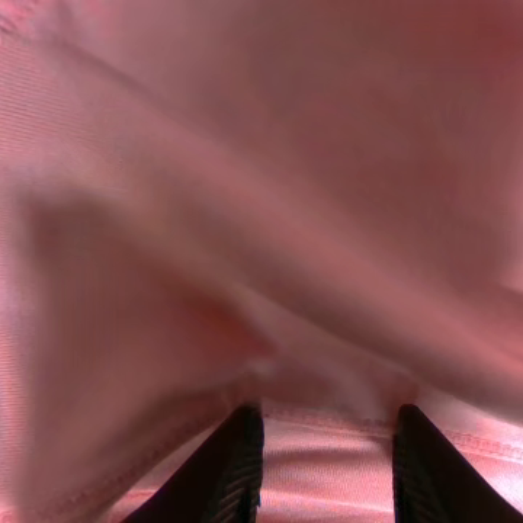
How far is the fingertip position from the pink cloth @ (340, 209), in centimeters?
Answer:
About 4.4 centimetres.
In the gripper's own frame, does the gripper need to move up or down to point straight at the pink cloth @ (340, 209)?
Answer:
Up.
